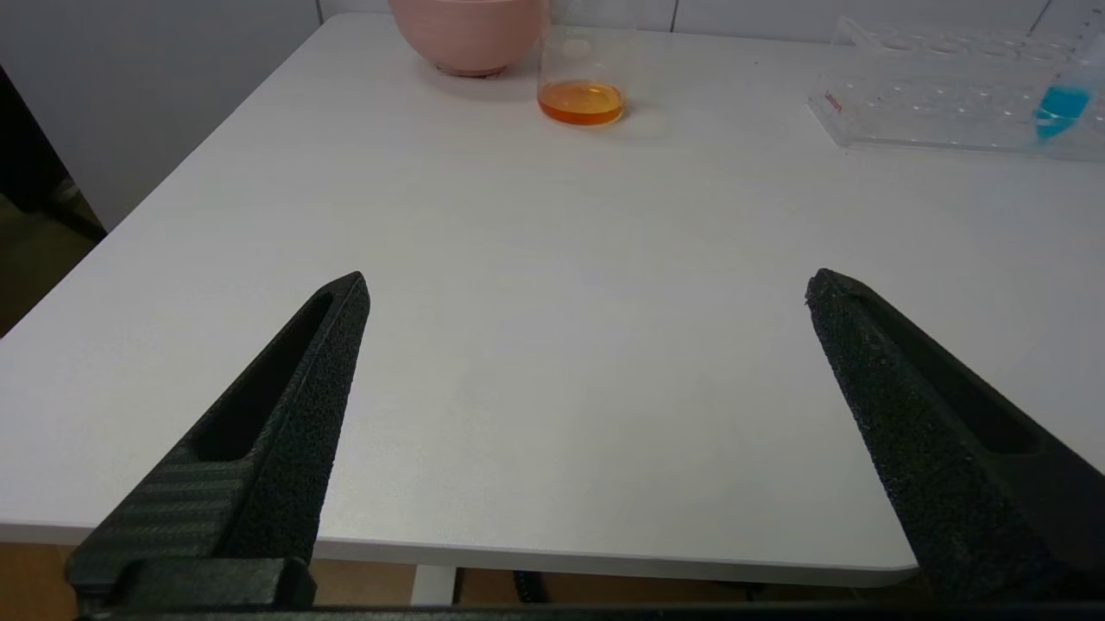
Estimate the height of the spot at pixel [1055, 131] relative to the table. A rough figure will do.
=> Measured up from the table, the spot at pixel [1055, 131] is at 2 centimetres.
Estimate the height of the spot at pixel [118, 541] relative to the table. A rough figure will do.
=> Relative to the table, the height of the spot at pixel [118, 541] is 15 centimetres.
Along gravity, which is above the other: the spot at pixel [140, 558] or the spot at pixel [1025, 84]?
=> Of the spot at pixel [140, 558] and the spot at pixel [1025, 84], the spot at pixel [140, 558] is higher.
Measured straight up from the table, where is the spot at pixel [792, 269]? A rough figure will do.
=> Measured up from the table, the spot at pixel [792, 269] is at 0 centimetres.
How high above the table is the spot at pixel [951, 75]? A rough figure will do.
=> Measured up from the table, the spot at pixel [951, 75] is at 5 centimetres.
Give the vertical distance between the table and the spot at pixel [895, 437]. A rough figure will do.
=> Relative to the table, the height of the spot at pixel [895, 437] is 14 centimetres.
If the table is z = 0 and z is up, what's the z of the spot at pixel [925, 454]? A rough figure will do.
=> Measured up from the table, the spot at pixel [925, 454] is at 14 centimetres.
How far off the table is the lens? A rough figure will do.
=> The lens's height over the table is 21 centimetres.
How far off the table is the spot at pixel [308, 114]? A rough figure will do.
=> Relative to the table, the height of the spot at pixel [308, 114] is 0 centimetres.
